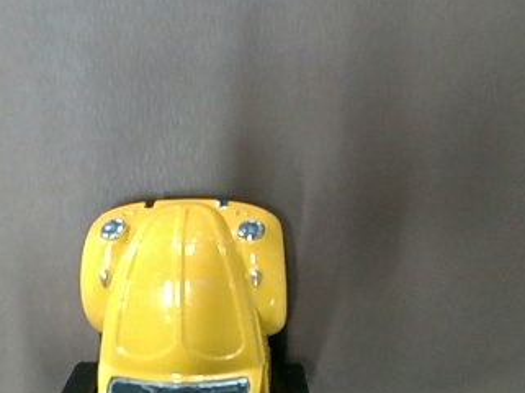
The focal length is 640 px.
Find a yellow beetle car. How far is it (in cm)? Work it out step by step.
Position in the image: (183, 285)
Opposite edges: (98, 370), (269, 370)
Apparent size = 269 - 98 = 171 px
Actual size ~ 3.5 cm
Distance = focal length * actual size / apparent size = 640 * 3.5 / 171 = 13.1 cm
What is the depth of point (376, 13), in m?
0.144
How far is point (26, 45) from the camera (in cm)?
15.0
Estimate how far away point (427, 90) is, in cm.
14.6
